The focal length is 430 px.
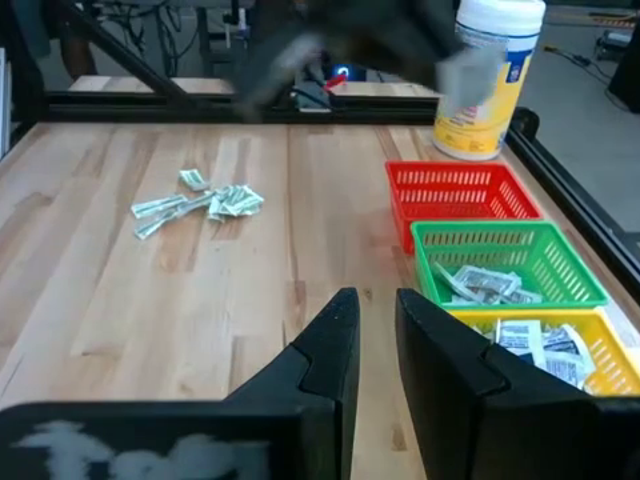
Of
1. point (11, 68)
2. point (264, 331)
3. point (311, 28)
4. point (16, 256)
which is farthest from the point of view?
point (11, 68)

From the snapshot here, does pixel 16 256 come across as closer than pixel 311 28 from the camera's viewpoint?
No

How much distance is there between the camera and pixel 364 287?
0.434m

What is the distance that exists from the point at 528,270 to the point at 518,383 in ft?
1.427

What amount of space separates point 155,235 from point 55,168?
0.207m

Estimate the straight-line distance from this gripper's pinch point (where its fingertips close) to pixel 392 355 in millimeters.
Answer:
280

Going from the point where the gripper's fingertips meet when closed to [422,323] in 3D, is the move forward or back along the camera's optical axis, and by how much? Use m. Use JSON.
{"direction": "back", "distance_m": 0.025}

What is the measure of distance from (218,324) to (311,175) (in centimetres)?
26.5

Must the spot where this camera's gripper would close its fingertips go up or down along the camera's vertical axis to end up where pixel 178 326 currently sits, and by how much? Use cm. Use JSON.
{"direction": "down", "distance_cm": 5.8}

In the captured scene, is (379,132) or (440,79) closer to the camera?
(440,79)

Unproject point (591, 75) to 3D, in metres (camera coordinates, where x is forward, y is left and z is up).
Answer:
(3.530, -2.310, 1.402)

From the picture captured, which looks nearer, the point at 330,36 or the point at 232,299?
the point at 330,36

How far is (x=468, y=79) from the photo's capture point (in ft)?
0.736

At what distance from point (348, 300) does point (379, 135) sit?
0.621 meters

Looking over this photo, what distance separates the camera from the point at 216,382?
13.76 inches

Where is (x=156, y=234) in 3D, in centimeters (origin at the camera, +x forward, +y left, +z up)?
(48.7, 17.8, 0.7)

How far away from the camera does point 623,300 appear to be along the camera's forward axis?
42.7 centimetres

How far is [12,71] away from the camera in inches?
24.45

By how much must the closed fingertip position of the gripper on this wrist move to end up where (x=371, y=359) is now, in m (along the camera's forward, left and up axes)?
(0.260, -0.027, -0.083)

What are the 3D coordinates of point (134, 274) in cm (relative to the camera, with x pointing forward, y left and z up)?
(43.9, 18.3, -3.4)

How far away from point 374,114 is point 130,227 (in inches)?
16.34

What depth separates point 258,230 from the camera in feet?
1.629

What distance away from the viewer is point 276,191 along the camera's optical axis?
0.557m

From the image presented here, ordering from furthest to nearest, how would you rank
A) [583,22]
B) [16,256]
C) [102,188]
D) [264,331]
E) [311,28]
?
[583,22], [102,188], [16,256], [264,331], [311,28]

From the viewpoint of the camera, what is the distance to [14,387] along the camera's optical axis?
342 millimetres

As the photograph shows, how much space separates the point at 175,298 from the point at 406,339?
36.0 cm

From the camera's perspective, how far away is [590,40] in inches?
150.68
